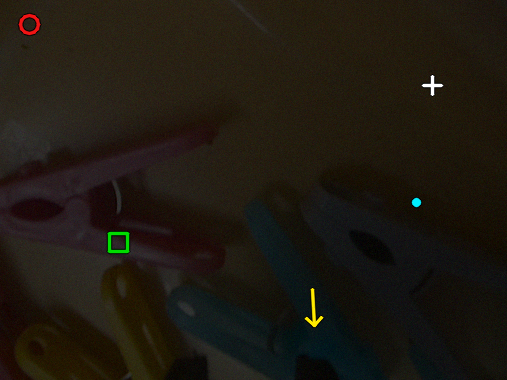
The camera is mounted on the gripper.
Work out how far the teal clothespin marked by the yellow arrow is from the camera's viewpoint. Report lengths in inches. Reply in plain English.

The depth is 4.6 inches.

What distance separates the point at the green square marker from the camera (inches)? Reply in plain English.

Depth: 4.4 inches.

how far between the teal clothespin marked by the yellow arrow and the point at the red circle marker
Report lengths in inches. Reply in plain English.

I get 3.6 inches.

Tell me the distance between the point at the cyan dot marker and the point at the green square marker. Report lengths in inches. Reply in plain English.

Around 2.7 inches, point to point.

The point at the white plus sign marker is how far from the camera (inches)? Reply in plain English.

Estimated at 4.3 inches.

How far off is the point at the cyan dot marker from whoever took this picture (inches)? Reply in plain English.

Somewhere near 4.6 inches.

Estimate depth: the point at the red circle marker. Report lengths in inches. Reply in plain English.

The point at the red circle marker sits about 4.2 inches away.

